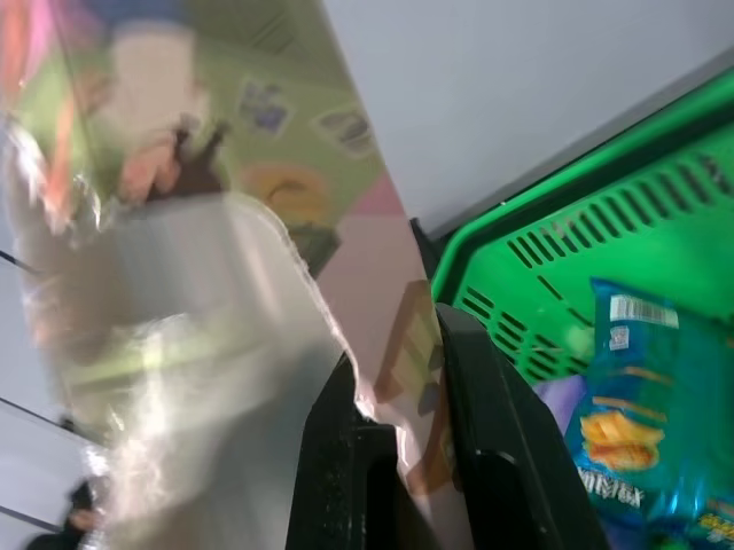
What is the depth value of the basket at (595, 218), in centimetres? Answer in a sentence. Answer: In camera coordinates, the basket at (595, 218) has a depth of 33.4 cm.
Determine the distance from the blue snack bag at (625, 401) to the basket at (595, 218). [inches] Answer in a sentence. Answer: The straight-line distance between the blue snack bag at (625, 401) and the basket at (595, 218) is 5.2 in.
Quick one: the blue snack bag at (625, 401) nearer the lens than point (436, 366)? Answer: Nope.
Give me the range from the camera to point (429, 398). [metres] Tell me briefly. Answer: Point (429, 398) appears at a camera distance of 0.067 m.
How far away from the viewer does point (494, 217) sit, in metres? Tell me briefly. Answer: The camera is separated from point (494, 217) by 0.388 m.
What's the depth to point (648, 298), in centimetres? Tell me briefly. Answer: The z-distance from the camera to point (648, 298) is 33.7 cm.
